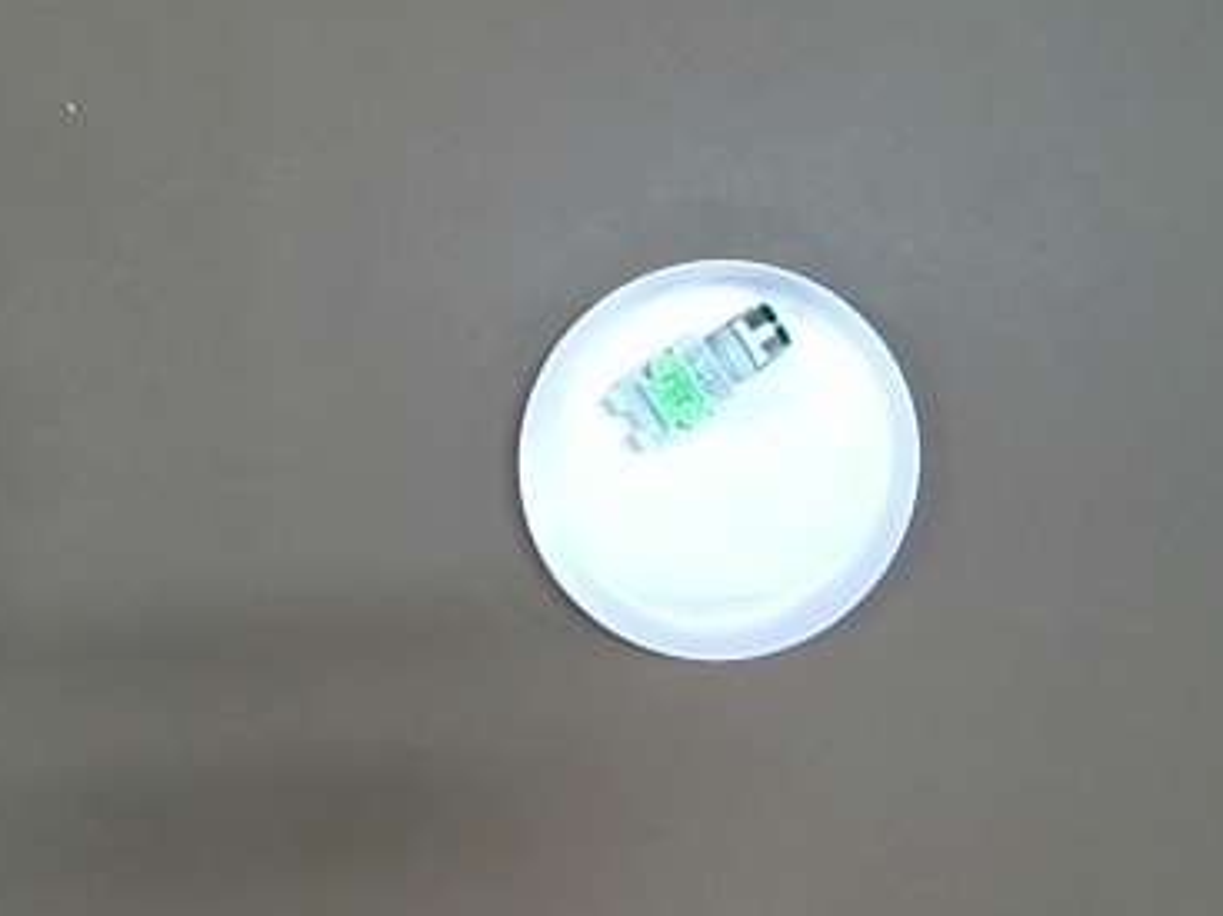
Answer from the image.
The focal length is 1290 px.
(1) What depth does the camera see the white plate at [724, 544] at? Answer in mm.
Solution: about 611 millimetres
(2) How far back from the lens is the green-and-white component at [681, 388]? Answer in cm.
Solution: about 57.8 centimetres
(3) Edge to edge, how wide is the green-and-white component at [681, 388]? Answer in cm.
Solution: about 3.6 centimetres
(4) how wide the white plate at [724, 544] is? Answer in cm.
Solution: about 18.3 centimetres
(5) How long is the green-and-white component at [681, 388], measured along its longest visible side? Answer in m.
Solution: about 0.080 metres
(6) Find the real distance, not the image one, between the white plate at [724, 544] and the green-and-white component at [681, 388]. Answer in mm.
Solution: about 81 millimetres
